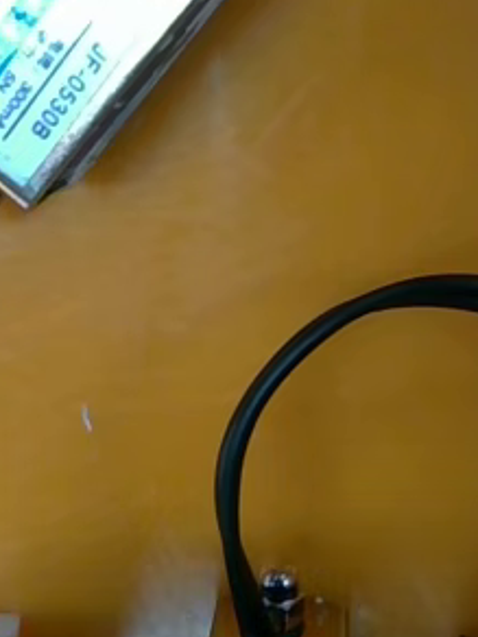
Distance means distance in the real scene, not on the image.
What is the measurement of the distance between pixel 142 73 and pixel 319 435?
0.143ft

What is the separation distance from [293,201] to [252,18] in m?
0.018

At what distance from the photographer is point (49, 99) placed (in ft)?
0.232

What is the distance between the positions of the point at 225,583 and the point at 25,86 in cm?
6.1

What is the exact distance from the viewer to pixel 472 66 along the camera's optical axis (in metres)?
0.080

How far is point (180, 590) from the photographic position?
0.337 feet

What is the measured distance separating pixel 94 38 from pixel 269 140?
0.072 ft

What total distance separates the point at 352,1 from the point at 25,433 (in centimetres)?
5.8

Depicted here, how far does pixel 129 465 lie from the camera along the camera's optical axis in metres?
0.098

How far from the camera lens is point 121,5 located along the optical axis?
0.223 ft

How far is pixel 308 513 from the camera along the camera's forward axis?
0.320 ft

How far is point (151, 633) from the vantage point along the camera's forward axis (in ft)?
0.345

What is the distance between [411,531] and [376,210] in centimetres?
3.7

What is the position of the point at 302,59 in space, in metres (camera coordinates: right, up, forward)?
(0.006, 0.025, 0.081)

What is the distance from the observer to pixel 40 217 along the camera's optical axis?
0.293 feet

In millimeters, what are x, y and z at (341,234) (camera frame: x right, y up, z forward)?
(10, 9, 87)

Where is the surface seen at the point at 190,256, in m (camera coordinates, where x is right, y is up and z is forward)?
(-0.005, 0.007, 0.089)

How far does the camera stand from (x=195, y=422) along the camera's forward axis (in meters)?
0.095
